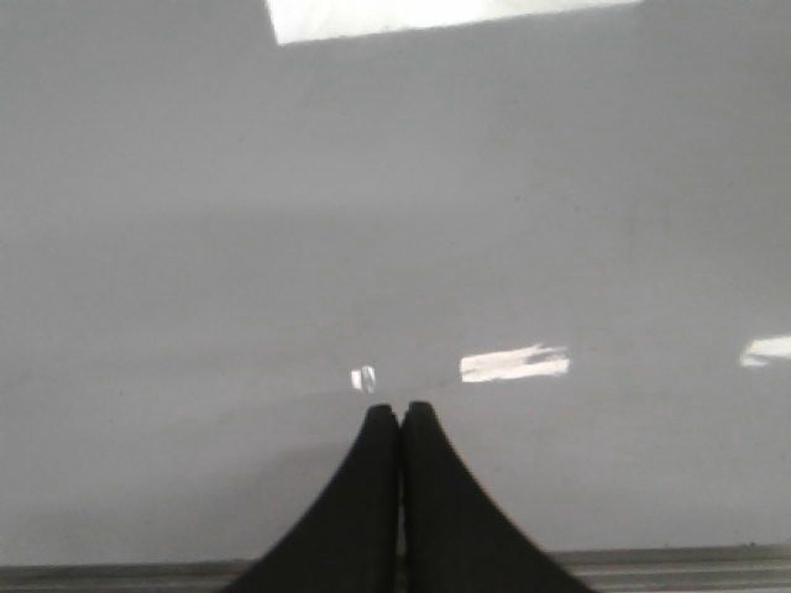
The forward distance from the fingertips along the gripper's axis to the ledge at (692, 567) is 23 mm.
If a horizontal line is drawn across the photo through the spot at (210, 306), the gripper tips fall below it.
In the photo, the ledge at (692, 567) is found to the right of the gripper.
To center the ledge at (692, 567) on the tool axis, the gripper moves 76 mm to the right and 54 mm down.
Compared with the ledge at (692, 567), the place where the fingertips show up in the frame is higher.
